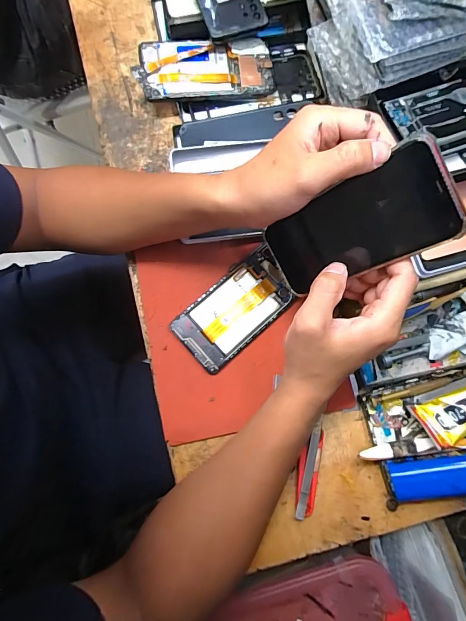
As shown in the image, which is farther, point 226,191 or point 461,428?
point 461,428

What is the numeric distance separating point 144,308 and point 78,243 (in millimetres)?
98

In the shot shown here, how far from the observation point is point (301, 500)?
33.7 cm

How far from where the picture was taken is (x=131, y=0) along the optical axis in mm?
457

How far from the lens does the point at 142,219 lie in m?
0.324

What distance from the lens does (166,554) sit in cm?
27.8

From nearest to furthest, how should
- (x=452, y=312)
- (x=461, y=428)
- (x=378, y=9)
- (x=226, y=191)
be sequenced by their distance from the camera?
(x=226, y=191)
(x=378, y=9)
(x=461, y=428)
(x=452, y=312)

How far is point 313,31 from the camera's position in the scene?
36.1 cm

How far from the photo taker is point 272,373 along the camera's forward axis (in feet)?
1.210

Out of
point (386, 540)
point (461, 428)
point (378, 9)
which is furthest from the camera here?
point (386, 540)

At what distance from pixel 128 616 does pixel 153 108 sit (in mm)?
513

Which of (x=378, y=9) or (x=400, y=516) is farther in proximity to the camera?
(x=400, y=516)

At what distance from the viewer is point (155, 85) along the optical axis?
15.93 inches

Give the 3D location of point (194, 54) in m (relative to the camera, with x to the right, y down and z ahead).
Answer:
(-0.046, -0.305, 0.410)

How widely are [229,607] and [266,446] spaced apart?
0.223m

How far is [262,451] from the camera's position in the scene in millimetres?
289

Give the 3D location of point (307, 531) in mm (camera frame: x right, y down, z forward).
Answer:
(74, 222, 345)

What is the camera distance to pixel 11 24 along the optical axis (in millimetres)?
559

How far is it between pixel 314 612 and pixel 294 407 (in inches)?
9.86

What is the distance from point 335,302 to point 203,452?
0.697 feet

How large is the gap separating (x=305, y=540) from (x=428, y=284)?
29.0cm

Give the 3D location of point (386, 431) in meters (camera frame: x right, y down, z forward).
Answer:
(0.160, 0.126, 0.358)

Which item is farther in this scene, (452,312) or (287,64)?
(287,64)
